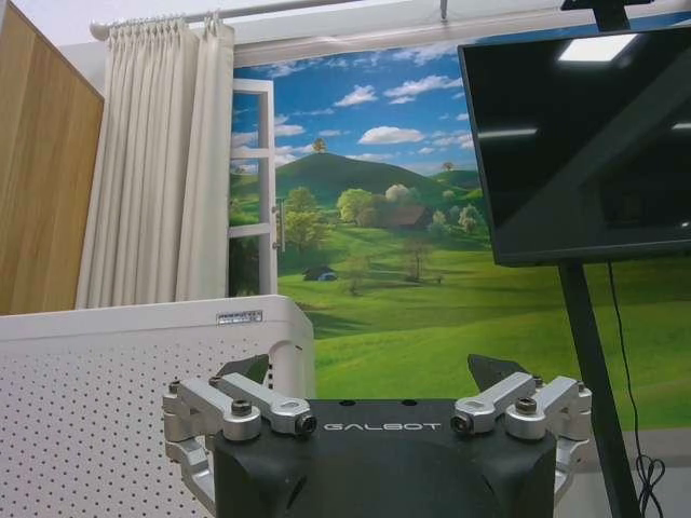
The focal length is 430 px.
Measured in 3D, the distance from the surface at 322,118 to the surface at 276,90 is 0.19 metres.
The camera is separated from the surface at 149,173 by 1.16 metres.
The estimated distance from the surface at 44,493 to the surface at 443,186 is 1.09 metres.
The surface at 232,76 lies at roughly 1.34 metres from the camera.
